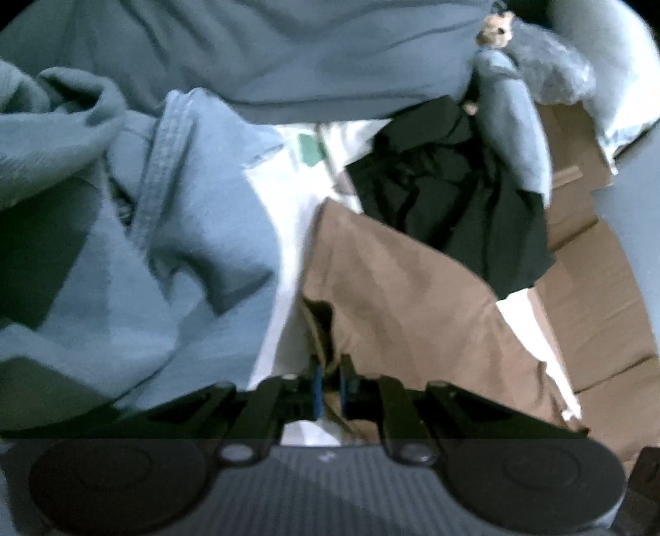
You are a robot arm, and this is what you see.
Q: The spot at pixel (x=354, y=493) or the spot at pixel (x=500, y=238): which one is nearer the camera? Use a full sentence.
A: For the spot at pixel (x=354, y=493) versus the spot at pixel (x=500, y=238), closer to the camera is the spot at pixel (x=354, y=493).
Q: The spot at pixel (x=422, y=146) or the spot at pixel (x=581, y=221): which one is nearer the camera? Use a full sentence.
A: For the spot at pixel (x=422, y=146) versus the spot at pixel (x=581, y=221), closer to the camera is the spot at pixel (x=422, y=146).
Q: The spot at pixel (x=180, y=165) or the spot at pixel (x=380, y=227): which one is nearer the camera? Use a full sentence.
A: For the spot at pixel (x=180, y=165) versus the spot at pixel (x=380, y=227), closer to the camera is the spot at pixel (x=180, y=165).
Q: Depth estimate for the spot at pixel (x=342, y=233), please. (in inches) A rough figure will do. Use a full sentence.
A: As far as I can tell, the spot at pixel (x=342, y=233) is 9 inches from the camera.
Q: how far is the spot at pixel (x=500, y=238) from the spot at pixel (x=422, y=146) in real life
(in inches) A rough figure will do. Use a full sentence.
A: The distance separating the spot at pixel (x=422, y=146) and the spot at pixel (x=500, y=238) is roughly 5 inches.
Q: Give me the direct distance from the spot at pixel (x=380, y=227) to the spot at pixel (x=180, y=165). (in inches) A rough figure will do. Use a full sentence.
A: Measured in 3D, the distance from the spot at pixel (x=380, y=227) to the spot at pixel (x=180, y=165) is 7 inches.
